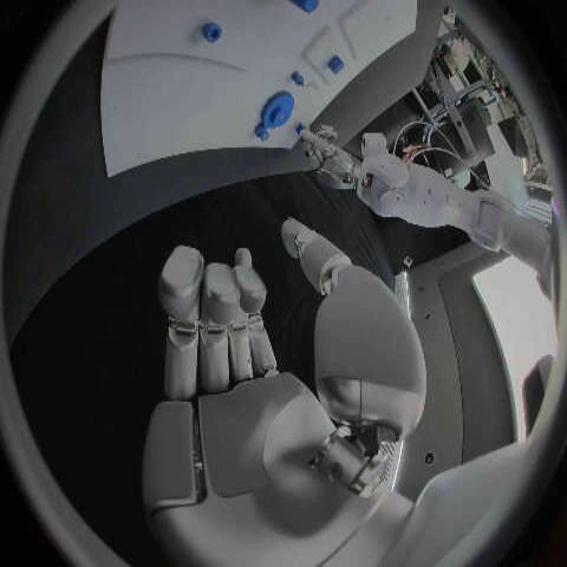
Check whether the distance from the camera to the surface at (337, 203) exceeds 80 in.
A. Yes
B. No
B. No
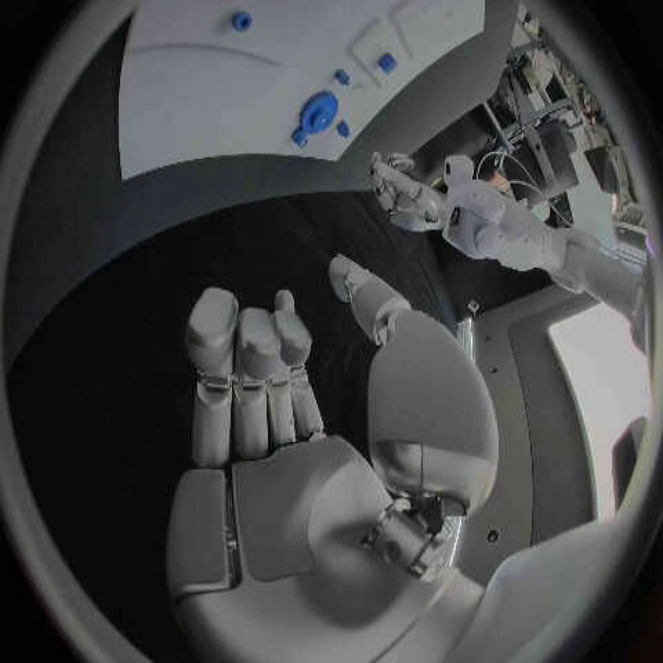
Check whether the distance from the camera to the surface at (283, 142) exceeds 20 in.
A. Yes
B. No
B. No
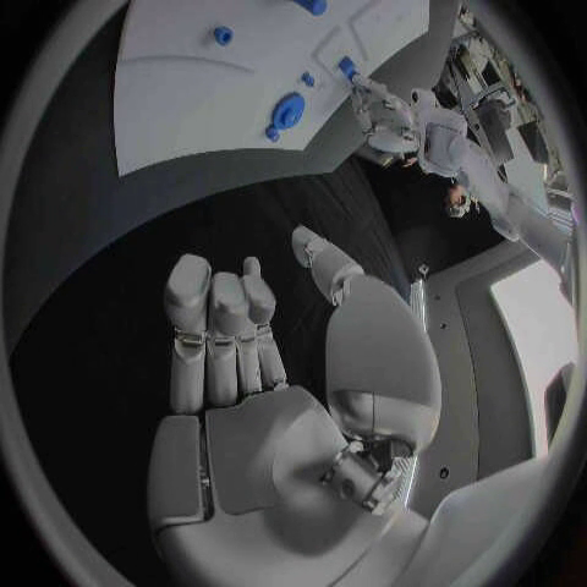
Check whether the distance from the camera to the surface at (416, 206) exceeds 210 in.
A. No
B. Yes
A. No
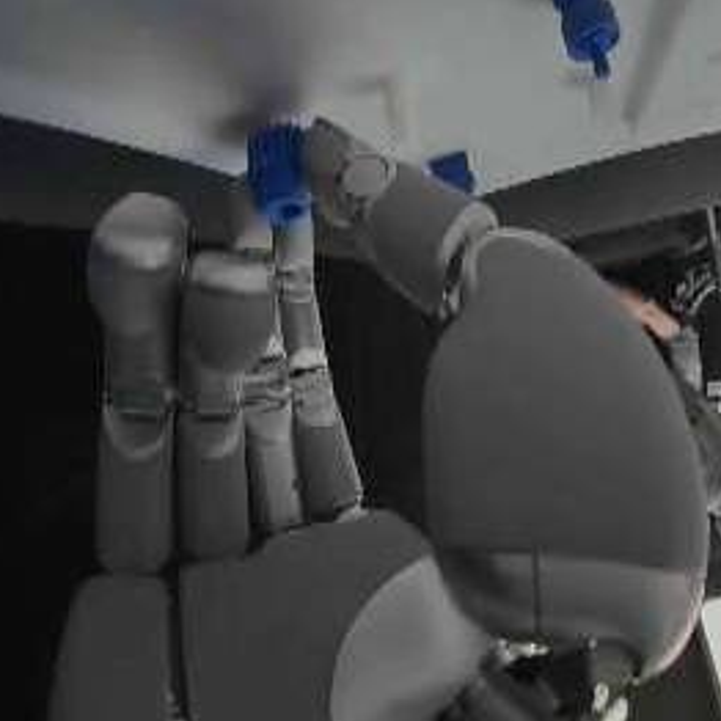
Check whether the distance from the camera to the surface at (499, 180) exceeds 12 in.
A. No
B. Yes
A. No
